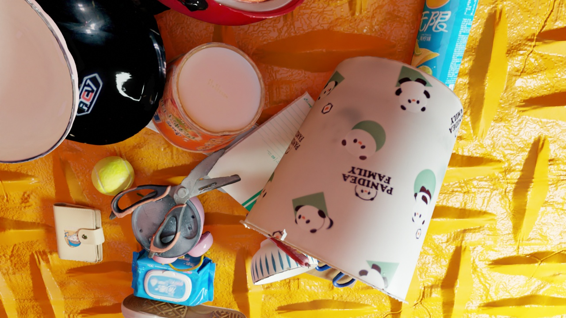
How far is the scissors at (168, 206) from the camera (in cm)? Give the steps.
Opposite edges: (131, 225), (240, 179)
True span across the line of sight: about 18.8 cm
Span in pixels = sqrt((240 - 131)^2 + (225 - 179)^2) = 118 px
Focal length: about 410 px
Distance = focal length * true span / span in pixels = 410 * 18.8 / 118 = 65.3 cm
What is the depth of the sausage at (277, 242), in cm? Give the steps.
Opposite edges: (242, 221), (309, 265)
True span across the line of sight: about 13.1 cm
Span in pixels = sqrt((309 - 242)^2 + (265 - 221)^2) = 80 px
Distance = focal length * true span / span in pixels = 410 * 13.1 / 80 = 67.1 cm
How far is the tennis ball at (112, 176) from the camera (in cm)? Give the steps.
Opposite edges: (91, 176), (134, 176)
True span across the line of sight: about 7.1 cm
Span in pixels = 134 - 91 = 43 px
Distance = focal length * true span / span in pixels = 410 * 7.1 / 43 = 67.7 cm
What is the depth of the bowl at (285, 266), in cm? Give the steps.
Opposite edges: (251, 279), (317, 261)
True span across the line of sight: about 11.9 cm
Span in pixels = sqrt((317 - 251)^2 + (279 - 261)^2) = 68 px
Distance = focal length * true span / span in pixels = 410 * 11.9 / 68 = 71.8 cm
